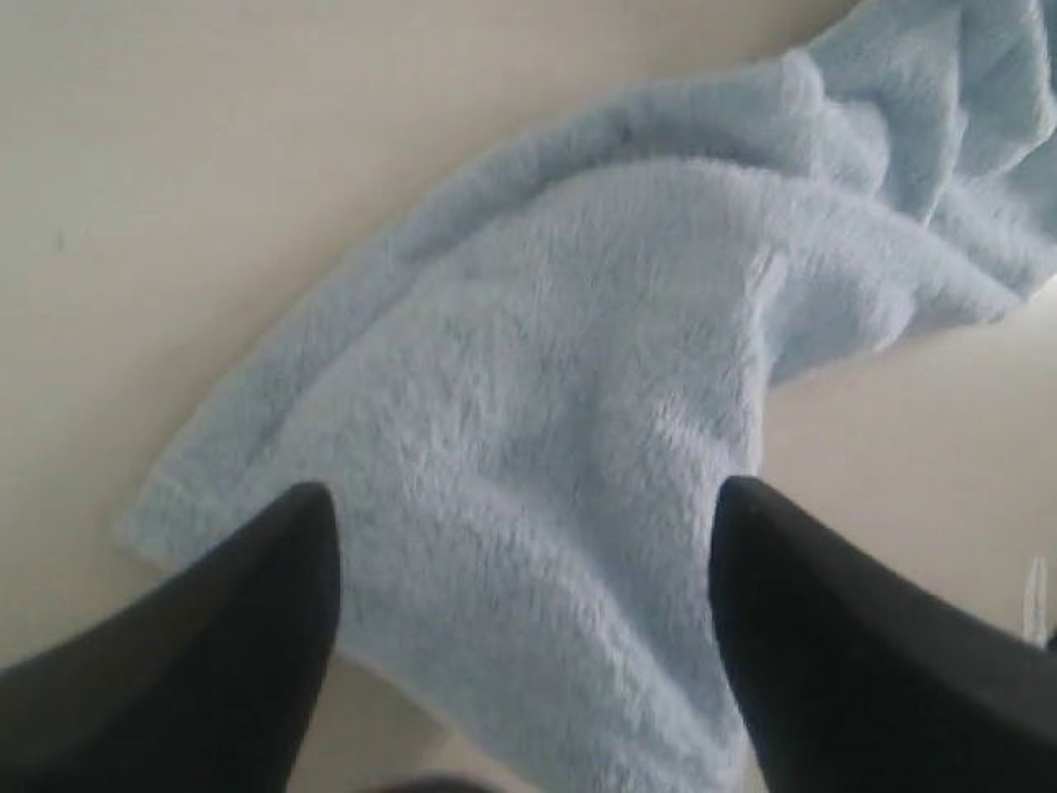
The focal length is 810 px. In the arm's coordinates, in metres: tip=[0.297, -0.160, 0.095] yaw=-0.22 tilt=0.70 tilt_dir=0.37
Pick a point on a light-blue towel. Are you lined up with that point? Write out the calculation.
Light-blue towel: pixel (519, 387)
Where the gripper would land if lowered straight down: (290, 488)
Error right in the image ≈ 0.046 m
Error up in the image ≈ 0.026 m
Image right, in the arm's axes = (cos(yaw), sin(yaw)) = (cos(-0.22), sin(-0.22)) = (0.976, -0.218)
Image up, in the arm's axes = (-sin(yaw), cos(yaw)) = (0.218, 0.976)
Move = error right × image right + error up × image up = 0.046 × (0.976, -0.218) + 0.026 × (0.218, 0.976) = (0.051, 0.015) m
Target = tip + move = (0.297, -0.160) + (0.051, 0.015) = (0.348, -0.145) m
Length of the move = √(0.051² + 0.015²) = 0.053 m
Lined up (within 0.02 m)? 0.053 ≥ 0.02, so no
